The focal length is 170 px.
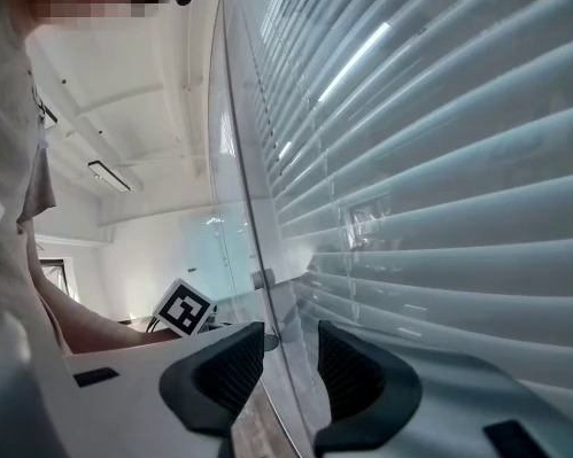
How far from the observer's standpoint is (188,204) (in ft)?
13.525

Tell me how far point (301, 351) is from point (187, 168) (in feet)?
15.861

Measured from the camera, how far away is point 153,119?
214.8cm

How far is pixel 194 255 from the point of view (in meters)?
3.910

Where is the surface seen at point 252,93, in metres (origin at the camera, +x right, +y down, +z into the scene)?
(-0.066, -0.260, 0.282)

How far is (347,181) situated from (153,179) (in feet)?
17.414

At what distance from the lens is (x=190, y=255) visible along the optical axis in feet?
12.721

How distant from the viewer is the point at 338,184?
140 millimetres

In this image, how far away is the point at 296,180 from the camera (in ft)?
0.672

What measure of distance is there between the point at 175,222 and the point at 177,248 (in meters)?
0.670

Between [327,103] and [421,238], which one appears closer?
[421,238]

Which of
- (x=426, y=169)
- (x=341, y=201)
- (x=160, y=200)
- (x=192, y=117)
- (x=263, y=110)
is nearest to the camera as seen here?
(x=426, y=169)

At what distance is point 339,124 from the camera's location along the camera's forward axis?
4.83 inches

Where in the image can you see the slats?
(475, 175)

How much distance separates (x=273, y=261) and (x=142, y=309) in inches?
192.69

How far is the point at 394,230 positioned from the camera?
97 mm

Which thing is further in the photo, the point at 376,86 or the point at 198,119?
the point at 198,119

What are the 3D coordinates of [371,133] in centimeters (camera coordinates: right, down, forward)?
(5.5, -6.2, 9.8)
